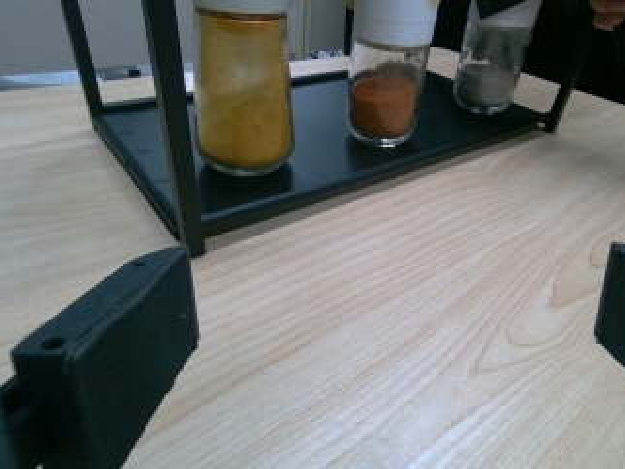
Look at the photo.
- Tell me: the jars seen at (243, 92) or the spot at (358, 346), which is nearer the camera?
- the spot at (358, 346)
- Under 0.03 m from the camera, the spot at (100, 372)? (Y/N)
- N
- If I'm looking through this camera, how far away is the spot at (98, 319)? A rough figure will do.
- 0.07 m
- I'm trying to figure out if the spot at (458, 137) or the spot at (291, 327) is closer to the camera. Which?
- the spot at (291, 327)
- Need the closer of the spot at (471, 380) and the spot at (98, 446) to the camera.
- the spot at (98, 446)
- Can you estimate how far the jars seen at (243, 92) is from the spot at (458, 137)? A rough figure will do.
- 0.22 m
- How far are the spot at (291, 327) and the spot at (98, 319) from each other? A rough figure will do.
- 0.16 m
